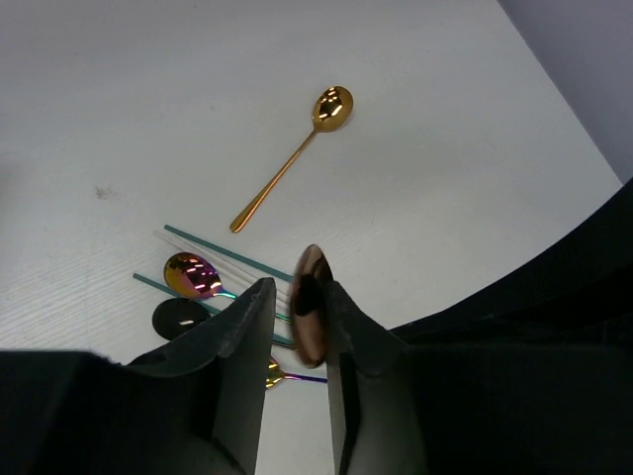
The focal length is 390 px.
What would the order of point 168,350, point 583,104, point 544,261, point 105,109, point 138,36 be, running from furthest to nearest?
point 583,104 → point 138,36 → point 105,109 → point 544,261 → point 168,350

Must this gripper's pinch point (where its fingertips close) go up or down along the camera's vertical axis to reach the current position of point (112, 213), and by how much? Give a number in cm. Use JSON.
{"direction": "up", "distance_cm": 4.5}

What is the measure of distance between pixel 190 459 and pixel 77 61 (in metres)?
0.444

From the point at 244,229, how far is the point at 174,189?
0.078 m

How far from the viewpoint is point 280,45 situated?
453mm

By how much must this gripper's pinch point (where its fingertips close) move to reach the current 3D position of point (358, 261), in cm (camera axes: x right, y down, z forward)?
(5.4, 0.3, 26.3)

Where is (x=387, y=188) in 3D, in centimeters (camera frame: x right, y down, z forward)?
(8.5, -6.3, 44.4)

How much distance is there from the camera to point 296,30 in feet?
1.524

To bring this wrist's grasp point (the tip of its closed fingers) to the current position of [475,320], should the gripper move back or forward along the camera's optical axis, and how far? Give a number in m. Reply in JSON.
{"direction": "back", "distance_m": 0.018}

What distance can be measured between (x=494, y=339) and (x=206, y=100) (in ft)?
1.244

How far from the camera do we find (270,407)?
0.353 m

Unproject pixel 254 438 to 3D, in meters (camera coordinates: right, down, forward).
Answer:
(-0.016, 0.054, 0.105)

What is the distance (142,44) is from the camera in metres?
0.406

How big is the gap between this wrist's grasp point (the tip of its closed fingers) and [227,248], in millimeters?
242

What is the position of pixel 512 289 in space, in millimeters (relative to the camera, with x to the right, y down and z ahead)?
(65, 15, 125)

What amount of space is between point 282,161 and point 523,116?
35.8 centimetres

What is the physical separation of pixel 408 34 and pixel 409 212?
254 millimetres

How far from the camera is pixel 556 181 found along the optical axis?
1.703 feet

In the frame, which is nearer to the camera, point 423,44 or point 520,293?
point 520,293

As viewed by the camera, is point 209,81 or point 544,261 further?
point 209,81

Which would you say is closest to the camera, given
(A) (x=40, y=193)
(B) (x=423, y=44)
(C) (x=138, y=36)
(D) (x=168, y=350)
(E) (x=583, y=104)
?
(D) (x=168, y=350)

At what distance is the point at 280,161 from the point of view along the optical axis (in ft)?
1.365

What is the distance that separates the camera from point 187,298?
1.146 feet

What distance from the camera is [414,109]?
1.587 ft

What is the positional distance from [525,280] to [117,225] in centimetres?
34.2

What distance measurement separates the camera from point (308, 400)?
0.363m

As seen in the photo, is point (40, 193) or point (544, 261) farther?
point (40, 193)
